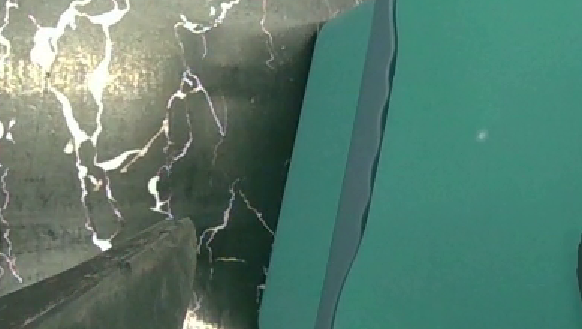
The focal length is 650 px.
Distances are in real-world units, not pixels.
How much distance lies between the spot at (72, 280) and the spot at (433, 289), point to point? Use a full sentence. The Euclidean distance from the spot at (72, 280) to the spot at (433, 289) measures 11.1 cm.
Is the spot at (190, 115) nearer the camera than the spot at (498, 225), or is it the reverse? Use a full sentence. Between the spot at (190, 115) and the spot at (498, 225), the lens is nearest to the spot at (498, 225).
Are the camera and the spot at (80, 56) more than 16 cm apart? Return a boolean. True
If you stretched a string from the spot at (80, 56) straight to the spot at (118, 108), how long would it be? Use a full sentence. The direct distance between the spot at (80, 56) and the spot at (118, 108) works out to 3.2 cm.
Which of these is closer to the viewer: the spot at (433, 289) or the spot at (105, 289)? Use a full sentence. Between the spot at (433, 289) and the spot at (105, 289), the one closer to the camera is the spot at (105, 289).
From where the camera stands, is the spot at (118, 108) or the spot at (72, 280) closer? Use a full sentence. Depth-wise, of the spot at (118, 108) and the spot at (72, 280), the nearer is the spot at (72, 280).
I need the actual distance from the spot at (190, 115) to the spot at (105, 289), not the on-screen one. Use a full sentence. In the real scene, the spot at (190, 115) and the spot at (105, 289) are separated by 26.2 cm, point to point.
